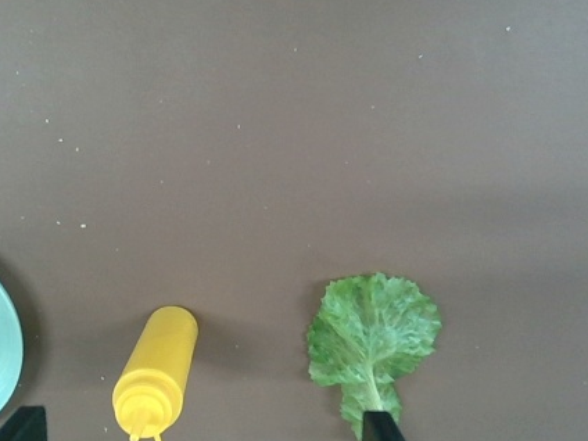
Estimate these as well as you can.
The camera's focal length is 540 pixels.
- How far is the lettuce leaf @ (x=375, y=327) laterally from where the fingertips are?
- Close to 0.127 m right.
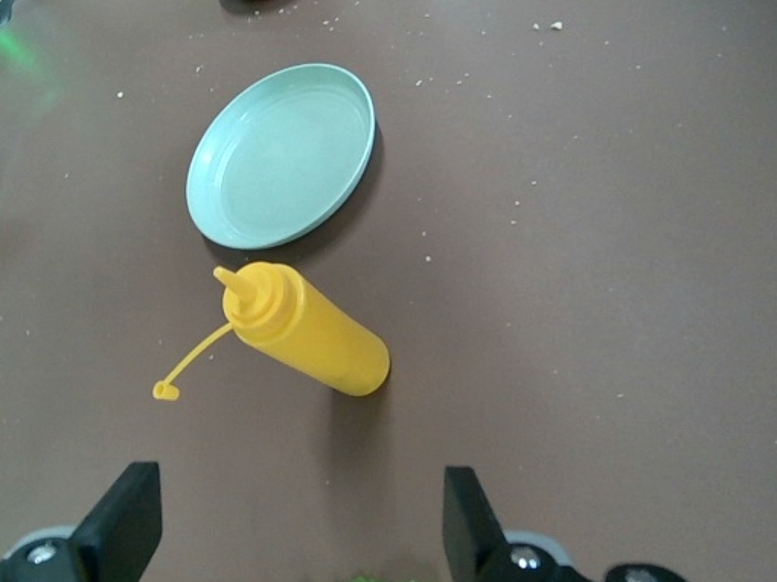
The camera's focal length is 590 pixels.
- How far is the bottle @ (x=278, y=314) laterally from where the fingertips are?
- Close to 0.023 m left.
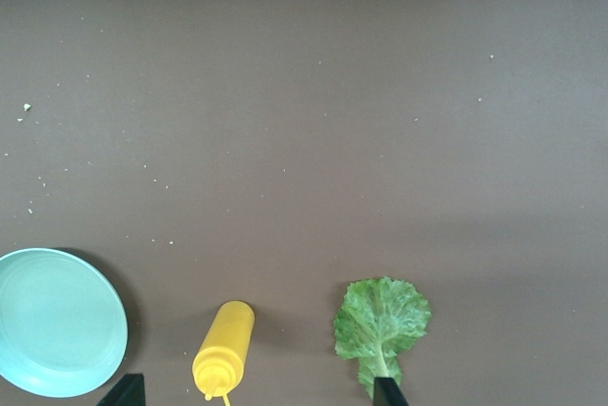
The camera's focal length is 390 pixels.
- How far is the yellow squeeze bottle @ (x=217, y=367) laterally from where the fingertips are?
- Close to 0.050 m left.
